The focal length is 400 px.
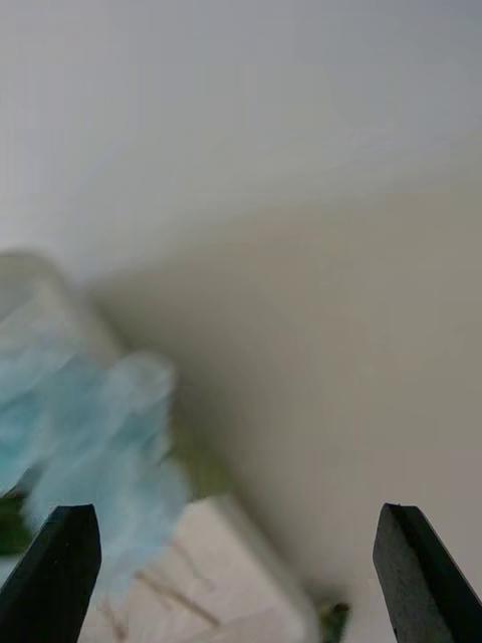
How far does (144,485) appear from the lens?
0.663ft

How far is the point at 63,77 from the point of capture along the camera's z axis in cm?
25.3

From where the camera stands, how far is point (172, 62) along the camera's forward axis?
24.3 cm

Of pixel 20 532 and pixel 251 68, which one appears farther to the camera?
pixel 20 532

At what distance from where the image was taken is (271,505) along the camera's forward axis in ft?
1.049

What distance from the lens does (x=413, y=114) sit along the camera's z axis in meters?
0.235

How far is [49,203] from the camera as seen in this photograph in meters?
0.276

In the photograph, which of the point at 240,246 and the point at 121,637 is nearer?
the point at 240,246

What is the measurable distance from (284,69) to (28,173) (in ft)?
0.606

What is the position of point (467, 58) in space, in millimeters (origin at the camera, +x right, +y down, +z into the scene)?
(131, -151, 224)

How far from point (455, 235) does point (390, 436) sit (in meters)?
0.149

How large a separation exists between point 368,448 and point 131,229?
0.236 m

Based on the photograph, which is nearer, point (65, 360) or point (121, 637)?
point (65, 360)

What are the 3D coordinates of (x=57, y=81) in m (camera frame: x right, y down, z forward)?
(-0.118, -0.157, 0.254)

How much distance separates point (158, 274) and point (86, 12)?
0.550 feet

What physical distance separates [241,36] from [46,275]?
0.190 metres

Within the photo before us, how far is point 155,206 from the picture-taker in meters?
0.268

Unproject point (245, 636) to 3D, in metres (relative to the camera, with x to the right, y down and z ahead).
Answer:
(0.006, 0.283, 0.349)

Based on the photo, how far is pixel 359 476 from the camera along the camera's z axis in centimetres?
30.3

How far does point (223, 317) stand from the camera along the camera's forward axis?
283 millimetres

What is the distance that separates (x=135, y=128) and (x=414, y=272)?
0.206m
